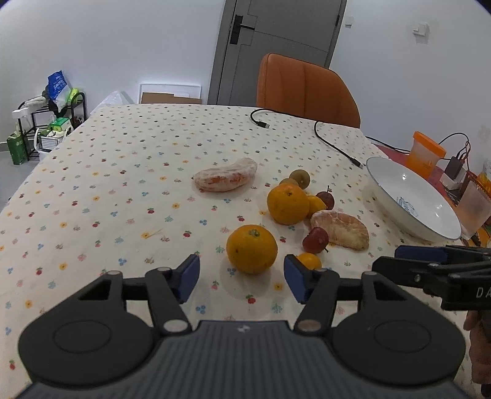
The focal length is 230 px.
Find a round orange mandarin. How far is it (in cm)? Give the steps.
Pixel: (252, 249)
Edges: (233, 231), (269, 267)
Apparent span = sqrt((269 - 233)^2 + (267 - 231)^2) = 51 px
Physical span: about 3.9 cm
Distance = focal length * physical span / apparent span = 230 * 3.9 / 51 = 17.6 cm
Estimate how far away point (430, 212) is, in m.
0.312
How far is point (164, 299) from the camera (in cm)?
7.3
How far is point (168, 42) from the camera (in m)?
1.242
